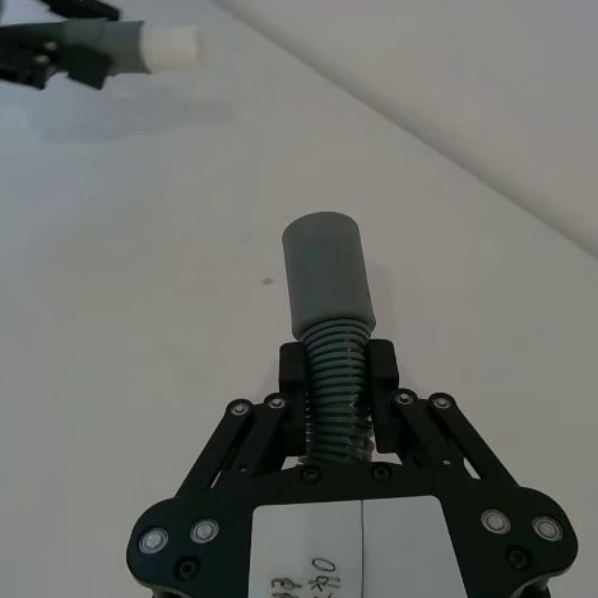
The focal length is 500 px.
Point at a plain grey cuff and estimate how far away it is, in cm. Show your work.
Location: (328, 270)
Edges: (287, 278), (365, 268)
Size in the image = sqrt((365 - 287)^2 + (278 - 268)^2) = 79 px
Actual size: about 2.8 cm
Depth = focal length * actual size / size in the image = 500 * 2.8 / 79 = 17.7 cm
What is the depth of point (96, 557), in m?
0.195
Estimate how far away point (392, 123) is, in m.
0.316
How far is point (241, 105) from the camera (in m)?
0.318
